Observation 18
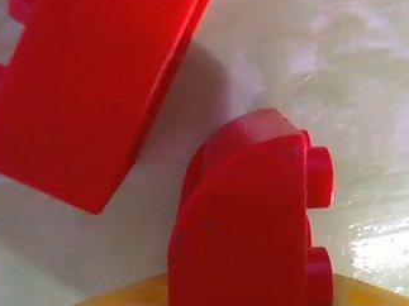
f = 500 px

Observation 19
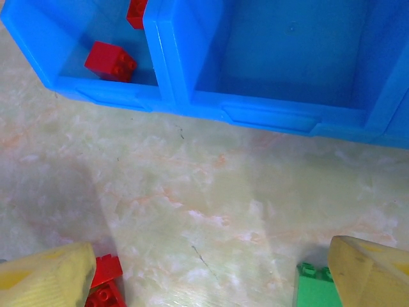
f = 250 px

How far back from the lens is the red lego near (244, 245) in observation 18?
Somewhere near 2.8 inches.
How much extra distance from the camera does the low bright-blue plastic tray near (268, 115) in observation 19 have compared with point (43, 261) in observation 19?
Roughly 4.6 inches farther from the camera.
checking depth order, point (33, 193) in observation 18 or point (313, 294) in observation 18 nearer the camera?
Point (313, 294) in observation 18 is closer to the camera.
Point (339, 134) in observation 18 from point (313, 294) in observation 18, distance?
That's roughly 1.4 inches.
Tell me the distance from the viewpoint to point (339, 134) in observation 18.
Point (339, 134) in observation 18 sits about 3.9 inches away.
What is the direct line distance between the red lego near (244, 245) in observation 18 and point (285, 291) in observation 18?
~0.3 inches
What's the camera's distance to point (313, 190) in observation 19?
I'd say 8.6 inches.
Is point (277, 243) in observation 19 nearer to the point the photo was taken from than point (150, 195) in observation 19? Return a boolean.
True
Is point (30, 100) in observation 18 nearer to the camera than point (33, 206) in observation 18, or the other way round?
Point (30, 100) in observation 18.
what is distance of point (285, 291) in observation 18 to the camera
2.8 inches from the camera.
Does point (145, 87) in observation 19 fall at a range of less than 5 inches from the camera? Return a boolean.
False
